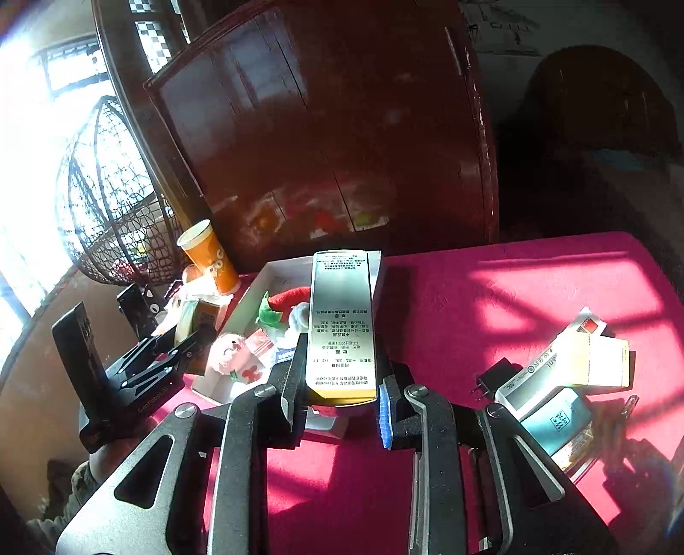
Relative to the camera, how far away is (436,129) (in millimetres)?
315

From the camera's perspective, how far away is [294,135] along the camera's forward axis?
37.2 cm

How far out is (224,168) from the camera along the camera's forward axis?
437 millimetres

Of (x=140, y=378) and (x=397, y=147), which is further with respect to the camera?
(x=397, y=147)

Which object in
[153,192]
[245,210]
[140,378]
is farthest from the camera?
[153,192]

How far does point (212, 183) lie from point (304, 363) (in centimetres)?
49.9

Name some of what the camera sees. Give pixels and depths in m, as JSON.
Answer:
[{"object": "long narrow carton", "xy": [343, 324], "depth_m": 0.099}]

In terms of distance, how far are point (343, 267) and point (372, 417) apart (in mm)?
234

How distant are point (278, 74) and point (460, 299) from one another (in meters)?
0.435

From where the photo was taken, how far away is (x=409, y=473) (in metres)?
0.209

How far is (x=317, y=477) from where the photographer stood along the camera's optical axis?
0.770ft

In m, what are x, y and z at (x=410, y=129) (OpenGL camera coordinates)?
(0.103, 0.215, -0.327)

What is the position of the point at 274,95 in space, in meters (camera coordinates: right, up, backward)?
(-0.101, 0.285, -0.328)

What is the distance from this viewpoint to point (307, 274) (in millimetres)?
524

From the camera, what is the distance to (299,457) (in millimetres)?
261

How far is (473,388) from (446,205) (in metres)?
0.282

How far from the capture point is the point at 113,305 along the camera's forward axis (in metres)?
1.264

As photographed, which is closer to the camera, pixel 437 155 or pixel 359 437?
pixel 359 437
